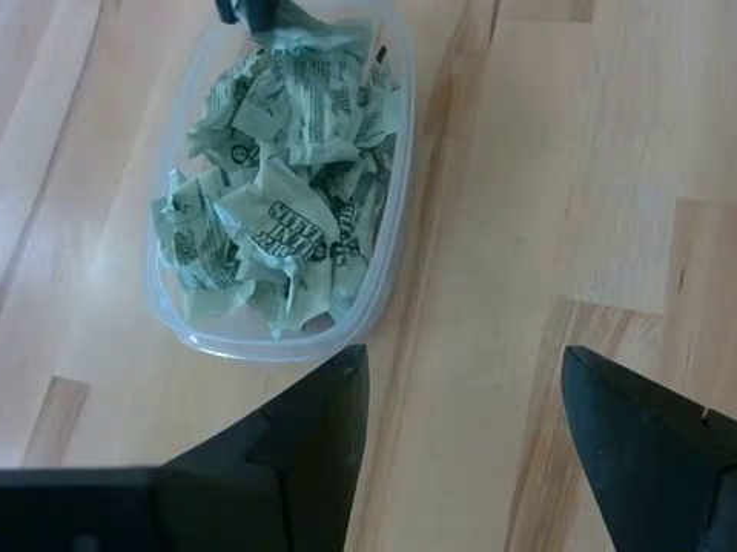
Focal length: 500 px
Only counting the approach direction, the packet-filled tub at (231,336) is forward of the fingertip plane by 68 mm.
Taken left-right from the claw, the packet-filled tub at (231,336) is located 81 mm to the left.
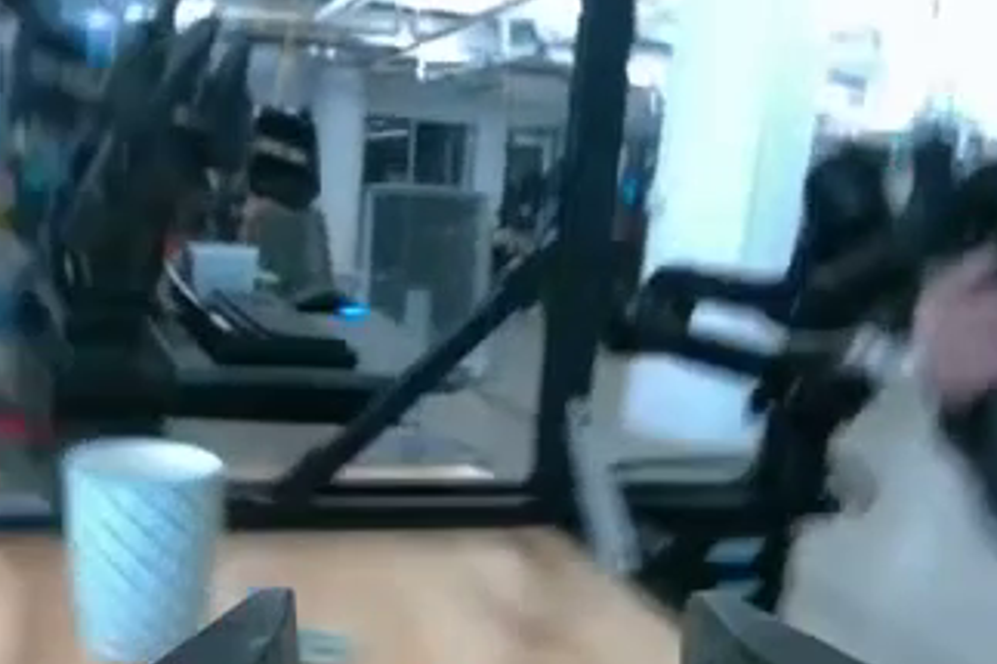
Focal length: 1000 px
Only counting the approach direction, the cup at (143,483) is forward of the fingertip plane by 365 mm.
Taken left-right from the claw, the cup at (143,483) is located 140 mm to the left.
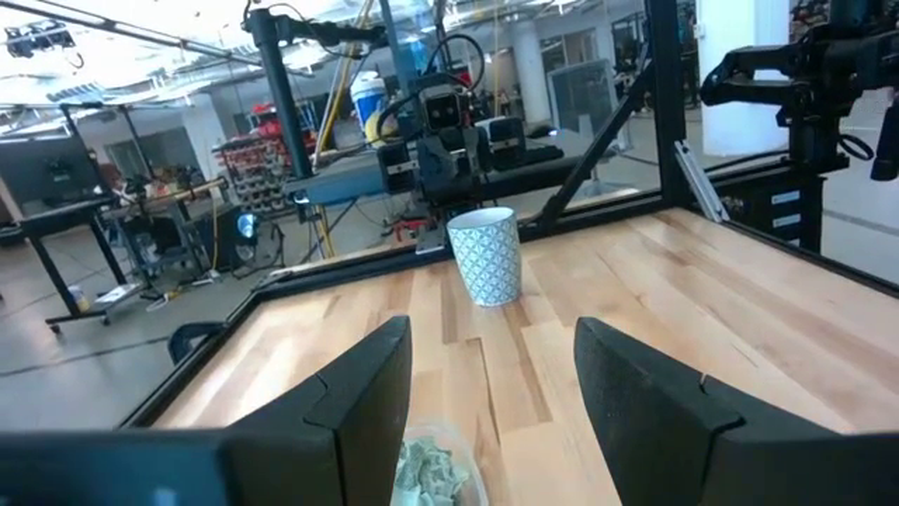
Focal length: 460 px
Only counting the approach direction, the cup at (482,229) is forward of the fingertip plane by 379 mm.
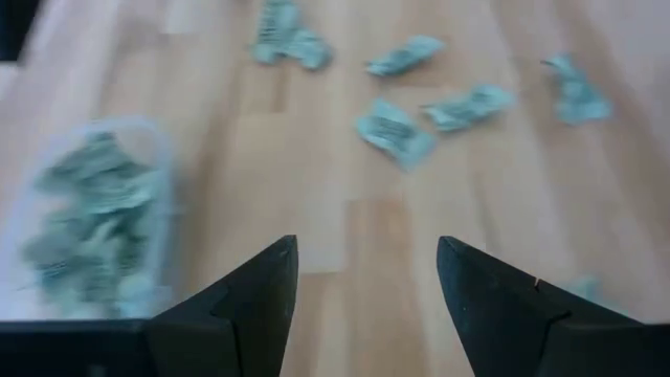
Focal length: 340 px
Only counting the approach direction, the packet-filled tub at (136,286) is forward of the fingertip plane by 59 mm.
